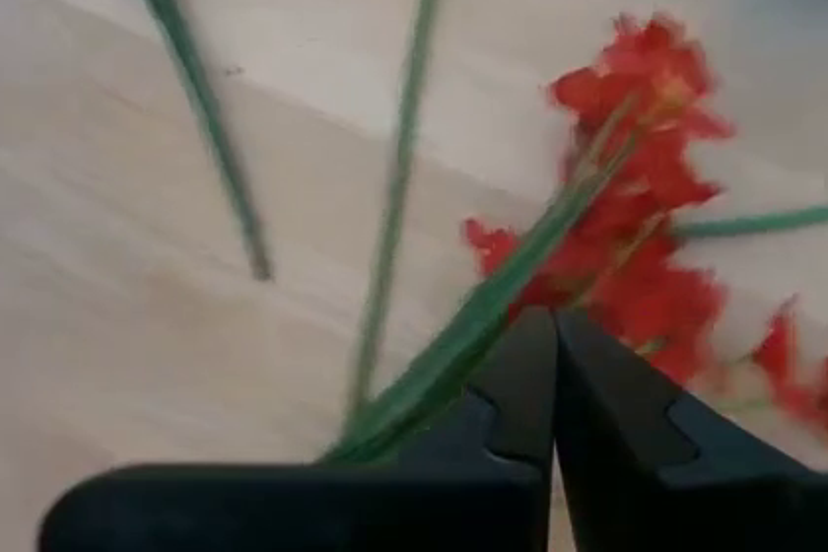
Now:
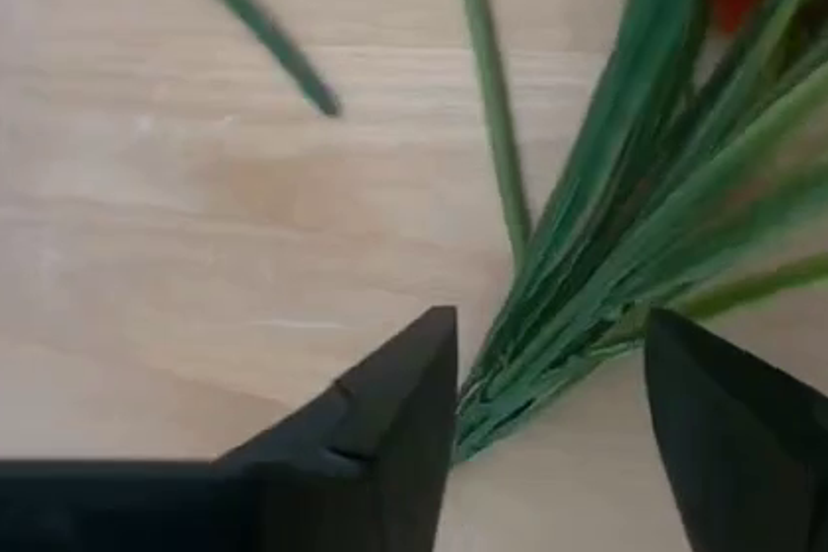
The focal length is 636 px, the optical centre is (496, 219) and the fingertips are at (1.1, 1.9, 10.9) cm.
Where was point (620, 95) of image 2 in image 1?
[444, 347]
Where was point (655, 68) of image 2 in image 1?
[466, 344]
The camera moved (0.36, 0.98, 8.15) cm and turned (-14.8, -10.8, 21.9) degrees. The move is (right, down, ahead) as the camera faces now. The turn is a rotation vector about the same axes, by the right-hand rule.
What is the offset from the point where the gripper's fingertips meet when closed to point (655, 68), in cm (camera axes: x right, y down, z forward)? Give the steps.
Same point in image 1: (466, 344)
Lens distortion: small
With the camera's turn undone = (466, 344) rotated by (14.8, 10.8, -21.9) degrees = (601, 161)
Disparity in y = 161 - 68 = 93 px
Pixels from centre = 161 - 219 = -58 px
Depth = (focal length * move down - pixels from centre * move ahead) / disparity = (636 * 0.98 - (-58) * 8.15) / 93 = (623.28 - (-472.7)) / 93 = 1095.98 / 93 = 11.8 cm
Right of the camera = (x - centre x) * depth / focal length = (655 - 496) * 11.8 / 636 = 3.0 cm
Down from the camera = (y - centre y) * depth / focal length = (68 - 219) * 11.8 / 636 = -2.8 cm
Offset = (right, down, depth) - fingertips = (3.0, -2.8, 11.8) - (1.1, 1.9, 10.9) = (1.9, -4.7, 0.9) cm
Would closing now pinch that exact spot? no
